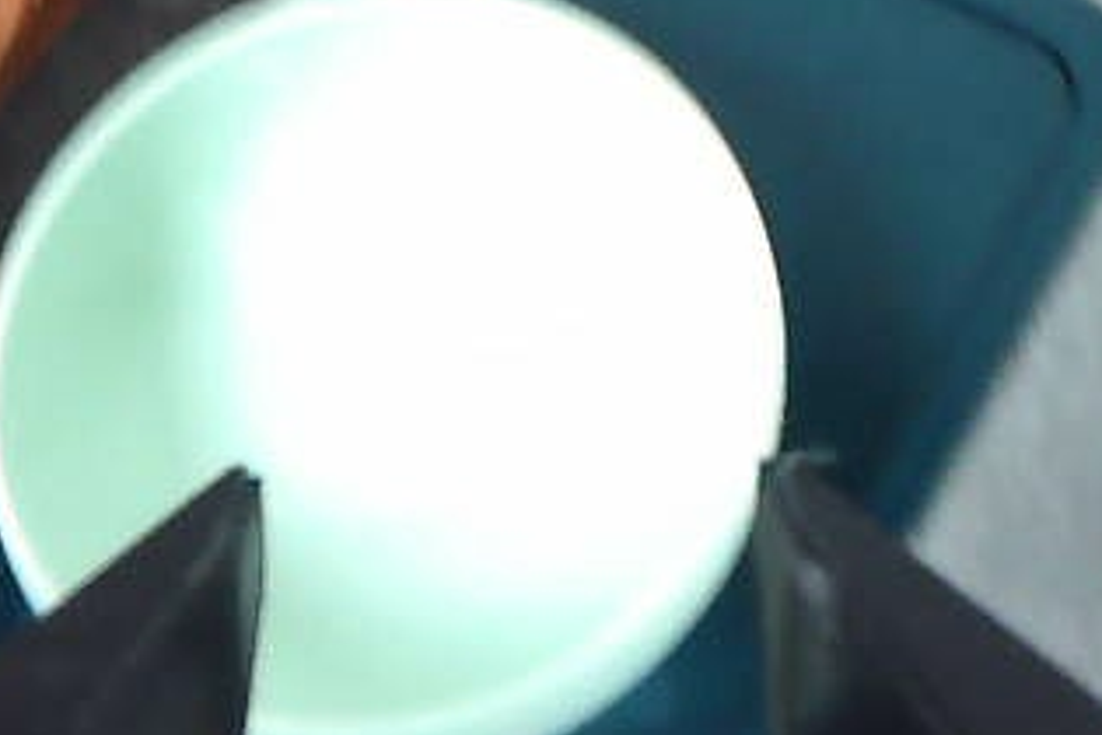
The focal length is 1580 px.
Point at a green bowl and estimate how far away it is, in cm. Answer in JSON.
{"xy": [407, 246], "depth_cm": 30.4}
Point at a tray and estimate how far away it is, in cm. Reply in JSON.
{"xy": [918, 103], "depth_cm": 32.2}
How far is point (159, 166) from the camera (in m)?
0.28
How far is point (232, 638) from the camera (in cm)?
11.1
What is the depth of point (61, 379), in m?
0.27
